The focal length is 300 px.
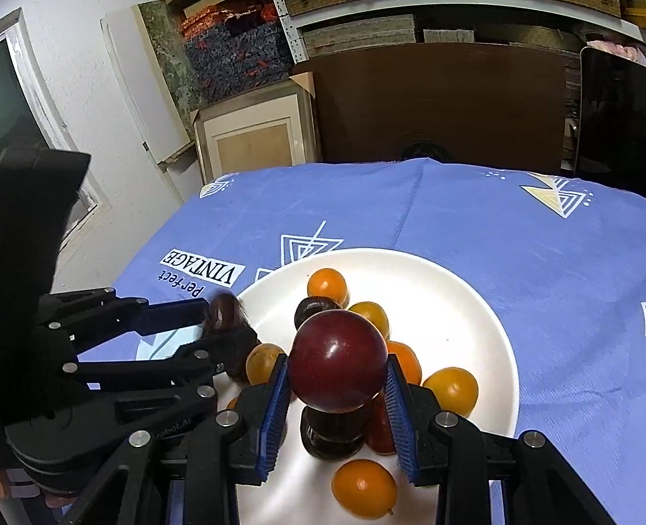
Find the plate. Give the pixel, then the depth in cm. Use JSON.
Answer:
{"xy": [483, 325], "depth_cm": 19.3}

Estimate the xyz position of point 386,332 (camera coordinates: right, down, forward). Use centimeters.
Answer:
(4.7, 5.2, 21.7)

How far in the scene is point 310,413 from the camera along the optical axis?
170mm

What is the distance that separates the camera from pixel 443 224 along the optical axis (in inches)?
12.43

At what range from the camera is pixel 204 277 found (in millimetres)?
371

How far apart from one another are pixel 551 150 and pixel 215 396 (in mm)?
1009

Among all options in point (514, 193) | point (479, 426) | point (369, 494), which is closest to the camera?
point (369, 494)

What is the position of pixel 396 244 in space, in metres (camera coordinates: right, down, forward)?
(0.079, -0.020, 0.317)

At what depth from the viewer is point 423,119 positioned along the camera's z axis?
83.9 centimetres

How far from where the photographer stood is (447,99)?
75.8cm

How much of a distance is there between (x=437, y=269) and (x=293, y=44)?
1036mm

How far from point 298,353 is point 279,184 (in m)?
0.430

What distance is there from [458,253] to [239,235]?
0.957 ft

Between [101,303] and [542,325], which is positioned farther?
[542,325]

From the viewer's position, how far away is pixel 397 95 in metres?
0.827

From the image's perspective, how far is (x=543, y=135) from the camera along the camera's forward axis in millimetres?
661

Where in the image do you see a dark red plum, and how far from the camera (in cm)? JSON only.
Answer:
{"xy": [338, 360], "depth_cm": 9.7}

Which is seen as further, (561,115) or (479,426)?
(561,115)

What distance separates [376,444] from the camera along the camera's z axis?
15.4 centimetres
